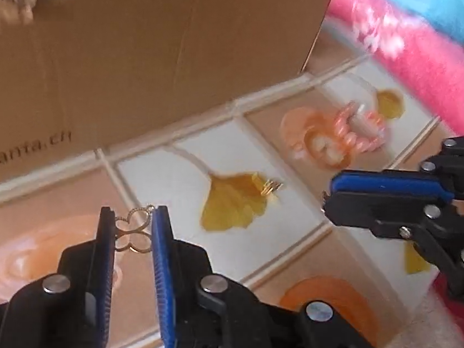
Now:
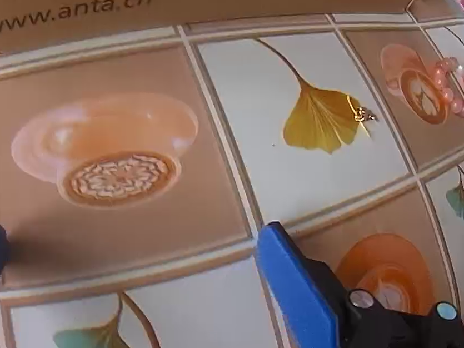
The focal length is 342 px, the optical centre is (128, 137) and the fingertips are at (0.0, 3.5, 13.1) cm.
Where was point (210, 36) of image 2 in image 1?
[127, 153]
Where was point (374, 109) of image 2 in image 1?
[281, 177]
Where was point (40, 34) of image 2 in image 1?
out of view
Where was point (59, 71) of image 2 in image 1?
[6, 208]
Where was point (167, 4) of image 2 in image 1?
[85, 135]
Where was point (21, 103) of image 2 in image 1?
out of view
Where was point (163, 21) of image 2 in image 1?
[84, 148]
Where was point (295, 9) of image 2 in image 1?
[197, 109]
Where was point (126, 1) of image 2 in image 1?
[51, 140]
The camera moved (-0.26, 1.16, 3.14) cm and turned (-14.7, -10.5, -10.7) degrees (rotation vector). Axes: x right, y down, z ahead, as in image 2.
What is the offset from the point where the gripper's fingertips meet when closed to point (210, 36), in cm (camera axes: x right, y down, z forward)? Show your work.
Same point in image 1: (127, 153)
Lens distortion: too large to triangulate
Depth ~ 15.8 cm
Right of the camera ~ 4.0 cm
Down from the camera ~ -4.9 cm
Offset = (right, down, depth) - fingertips = (4.0, -4.9, 15.8) - (0.0, 3.5, 13.1) = (4.0, -8.4, 2.7) cm
Between the fingers? no
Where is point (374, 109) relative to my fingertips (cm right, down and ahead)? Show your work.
Same point in image 1: (281, 177)
Lens distortion: too large to triangulate
Depth ~ 14.0 cm
Right of the camera ~ 12.5 cm
Down from the camera ~ -1.4 cm
Offset = (right, down, depth) - fingertips = (12.5, -1.4, 14.0) - (0.0, 3.5, 13.1) = (12.5, -4.9, 0.9) cm
Between the fingers? no
